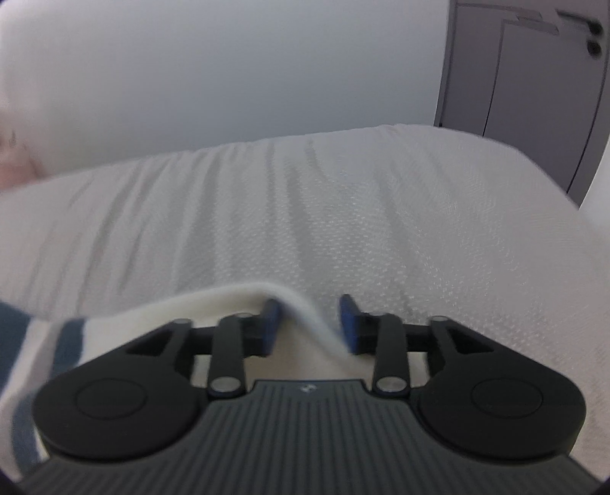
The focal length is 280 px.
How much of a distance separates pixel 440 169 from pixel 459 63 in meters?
1.241

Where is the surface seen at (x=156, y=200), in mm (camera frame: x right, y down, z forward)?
(-151, -36, 245)

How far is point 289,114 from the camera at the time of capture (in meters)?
1.174

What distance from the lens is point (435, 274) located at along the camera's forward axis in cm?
17.4

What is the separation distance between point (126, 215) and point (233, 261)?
0.136 metres

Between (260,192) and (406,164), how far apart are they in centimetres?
15.5

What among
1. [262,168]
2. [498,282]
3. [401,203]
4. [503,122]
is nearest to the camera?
[498,282]

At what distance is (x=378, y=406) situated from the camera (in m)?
0.049

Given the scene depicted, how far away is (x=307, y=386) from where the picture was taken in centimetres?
5.6

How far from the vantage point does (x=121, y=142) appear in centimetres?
109.1

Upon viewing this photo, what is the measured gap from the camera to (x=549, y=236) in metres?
0.209

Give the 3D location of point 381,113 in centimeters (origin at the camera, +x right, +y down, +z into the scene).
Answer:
(34.0, -59.6, 123.0)

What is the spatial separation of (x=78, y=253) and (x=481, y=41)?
1.471 m

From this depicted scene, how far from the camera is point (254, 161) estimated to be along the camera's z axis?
11.56 inches

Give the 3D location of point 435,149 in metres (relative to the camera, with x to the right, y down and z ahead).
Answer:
(0.158, -0.112, 0.320)

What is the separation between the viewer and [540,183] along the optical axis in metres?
0.282

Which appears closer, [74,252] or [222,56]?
[74,252]

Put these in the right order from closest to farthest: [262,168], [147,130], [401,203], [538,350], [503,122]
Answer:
[538,350], [401,203], [262,168], [503,122], [147,130]

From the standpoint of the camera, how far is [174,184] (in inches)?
10.44

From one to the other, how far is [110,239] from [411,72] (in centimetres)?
137.9

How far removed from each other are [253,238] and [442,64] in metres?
1.431

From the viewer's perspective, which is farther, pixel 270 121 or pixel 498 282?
pixel 270 121
